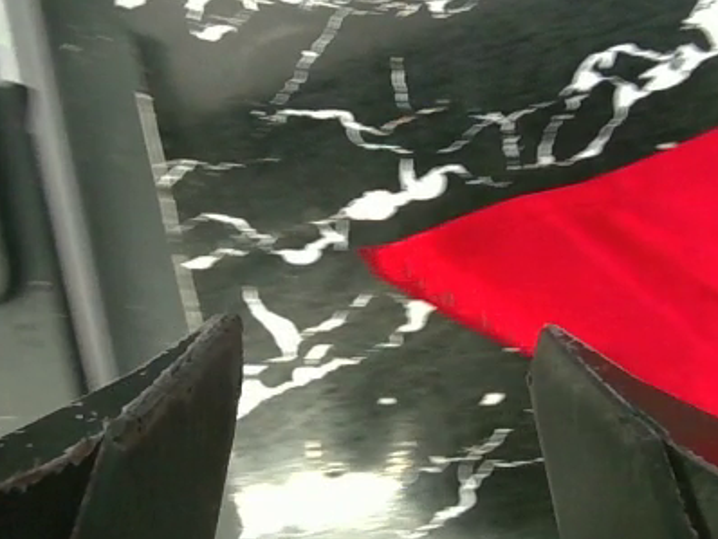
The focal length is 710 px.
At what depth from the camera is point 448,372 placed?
20.2 cm

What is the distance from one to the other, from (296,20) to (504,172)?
80 mm

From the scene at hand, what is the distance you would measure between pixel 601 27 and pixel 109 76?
15.5 centimetres

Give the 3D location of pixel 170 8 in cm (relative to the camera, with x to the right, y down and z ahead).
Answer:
(-6.1, -8.5, 22.8)

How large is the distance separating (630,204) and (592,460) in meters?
0.104

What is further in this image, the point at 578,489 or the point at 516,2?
the point at 516,2

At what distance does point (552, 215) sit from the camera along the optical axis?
193mm

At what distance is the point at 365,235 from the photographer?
209 millimetres

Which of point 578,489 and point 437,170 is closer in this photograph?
point 578,489

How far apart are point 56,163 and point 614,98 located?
176 mm

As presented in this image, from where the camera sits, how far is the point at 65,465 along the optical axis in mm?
78

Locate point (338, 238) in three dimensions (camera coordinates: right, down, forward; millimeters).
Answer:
(-6, -9, 211)

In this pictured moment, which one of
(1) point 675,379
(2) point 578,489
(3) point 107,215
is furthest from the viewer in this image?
(3) point 107,215

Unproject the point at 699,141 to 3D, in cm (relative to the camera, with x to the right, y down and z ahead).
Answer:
(9.3, -3.5, 18.7)

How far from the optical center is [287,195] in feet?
0.707

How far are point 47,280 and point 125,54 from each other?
0.254 ft

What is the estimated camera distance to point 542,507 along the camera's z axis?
7.64 inches

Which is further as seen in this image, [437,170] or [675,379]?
[437,170]

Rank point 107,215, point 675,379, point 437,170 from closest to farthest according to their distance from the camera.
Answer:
1. point 675,379
2. point 437,170
3. point 107,215

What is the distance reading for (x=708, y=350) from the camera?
7.20 inches

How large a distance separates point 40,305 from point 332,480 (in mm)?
109

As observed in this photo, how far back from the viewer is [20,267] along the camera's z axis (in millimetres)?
231

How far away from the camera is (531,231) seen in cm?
19.3
